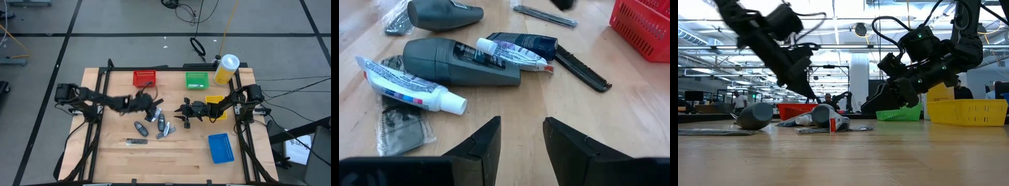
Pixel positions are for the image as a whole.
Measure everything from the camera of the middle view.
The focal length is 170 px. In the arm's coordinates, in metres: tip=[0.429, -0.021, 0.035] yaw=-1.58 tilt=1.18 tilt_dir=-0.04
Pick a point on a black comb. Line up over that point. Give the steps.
Black comb: at (582, 67)
Spot straight below the gripper: (516, 152)
Offset right in the image ≈ 0.088 m
Offset up in the image ≈ 0.113 m
Image right, in the arm's axes = (cos(yaw), sin(yaw)) = (cos(-1.58), sin(-1.58)) = (-0.009, -1.000)
Image up, in the arm's axes = (-sin(yaw), cos(yaw)) = (1.000, -0.009)
Move = offset right × image right + offset up × image up = 0.088 × (-0.009, -1.000) + 0.113 × (1.000, -0.009) = (0.112, -0.089) m
New position = tip + move = (0.429, -0.021) + (0.112, -0.089) = (0.541, -0.110) m
Distance to move = √(0.112² + (-0.089)²) = 0.143 m
Lined up already (within 0.02 m)? 0.143 ≥ 0.02, so no
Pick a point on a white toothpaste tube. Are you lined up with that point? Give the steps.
White toothpaste tube: at (411, 84)
Spot straight below the gripper: (516, 152)
Offset right in the image ≈ -0.091 m
Offset up in the image ≈ 0.046 m
Image right, in the arm's axes = (cos(yaw), sin(yaw)) = (cos(-1.58), sin(-1.58)) = (-0.009, -1.000)
Image up, in the arm's axes = (-sin(yaw), cos(yaw)) = (1.000, -0.009)
Move = offset right × image right + offset up × image up = -0.091 × (-0.009, -1.000) + 0.046 × (1.000, -0.009) = (0.047, 0.091) m
New position = tip + move = (0.429, -0.021) + (0.047, 0.091) = (0.476, 0.070) m
Distance to move = √(0.047² + 0.091²) = 0.102 m
Lined up (within 0.02 m)? 0.102 ≥ 0.02, so no
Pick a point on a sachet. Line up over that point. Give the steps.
Sachet: at (401, 124)
Spot straight below the gripper: (516, 152)
Offset right in the image ≈ -0.096 m
Offset up in the image ≈ 0.018 m
Image right, in the arm's axes = (cos(yaw), sin(yaw)) = (cos(-1.58), sin(-1.58)) = (-0.009, -1.000)
Image up, in the arm's axes = (-sin(yaw), cos(yaw)) = (1.000, -0.009)
Move = offset right × image right + offset up × image up = -0.096 × (-0.009, -1.000) + 0.018 × (1.000, -0.009) = (0.019, 0.096) m
New position = tip + move = (0.429, -0.021) + (0.019, 0.096) = (0.448, 0.075) m
Distance to move = √(0.019² + 0.096²) = 0.098 m
Lined up already (within 0.02 m)? 0.098 ≥ 0.02, so no
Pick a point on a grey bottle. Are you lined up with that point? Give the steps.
Grey bottle: at (460, 67)
Spot straight below the gripper: (516, 152)
Offset right in the image ≈ -0.051 m
Offset up in the image ≈ 0.060 m
Image right, in the arm's axes = (cos(yaw), sin(yaw)) = (cos(-1.58), sin(-1.58)) = (-0.009, -1.000)
Image up, in the arm's axes = (-sin(yaw), cos(yaw)) = (1.000, -0.009)
Move = offset right × image right + offset up × image up = -0.051 × (-0.009, -1.000) + 0.060 × (1.000, -0.009) = (0.060, 0.050) m
New position = tip + move = (0.429, -0.021) + (0.060, 0.050) = (0.489, 0.029) m
Distance to move = √(0.060² + 0.050²) = 0.078 m
Lined up (within 0.02 m)? 0.078 ≥ 0.02, so no
